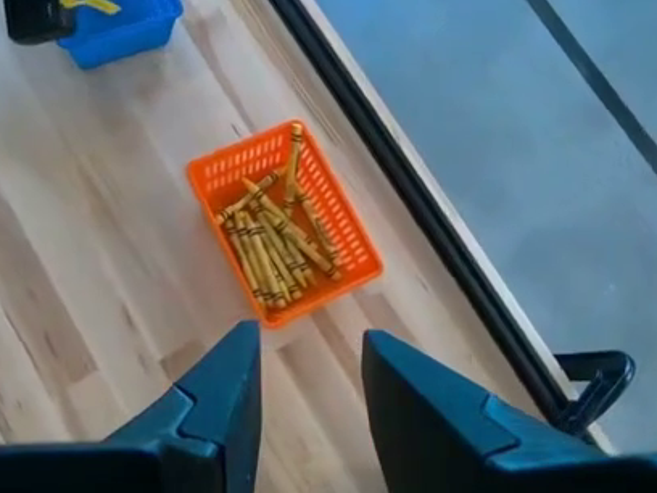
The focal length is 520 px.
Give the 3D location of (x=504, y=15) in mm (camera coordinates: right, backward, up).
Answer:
(585, -1834, 775)

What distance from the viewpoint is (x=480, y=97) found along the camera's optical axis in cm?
170.9

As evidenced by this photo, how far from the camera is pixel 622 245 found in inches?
66.62

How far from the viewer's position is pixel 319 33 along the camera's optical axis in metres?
0.537

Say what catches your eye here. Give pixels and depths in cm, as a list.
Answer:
- orange basket [355,232]: 45.1 cm

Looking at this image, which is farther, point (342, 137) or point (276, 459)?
point (342, 137)

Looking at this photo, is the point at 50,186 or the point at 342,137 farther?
the point at 342,137

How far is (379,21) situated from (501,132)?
1.704ft

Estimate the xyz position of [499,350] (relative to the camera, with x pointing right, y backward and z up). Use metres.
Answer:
(0.160, -0.510, -0.099)

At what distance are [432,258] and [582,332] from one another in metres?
1.244

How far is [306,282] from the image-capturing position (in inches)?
18.49

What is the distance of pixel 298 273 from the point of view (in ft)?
1.537

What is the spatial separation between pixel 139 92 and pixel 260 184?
0.490ft

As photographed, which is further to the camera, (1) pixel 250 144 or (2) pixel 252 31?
(2) pixel 252 31

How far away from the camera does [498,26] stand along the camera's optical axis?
181.4 cm

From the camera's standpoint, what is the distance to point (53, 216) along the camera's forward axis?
17.07 inches

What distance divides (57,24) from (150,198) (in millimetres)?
159

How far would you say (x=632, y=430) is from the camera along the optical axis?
60.05 inches
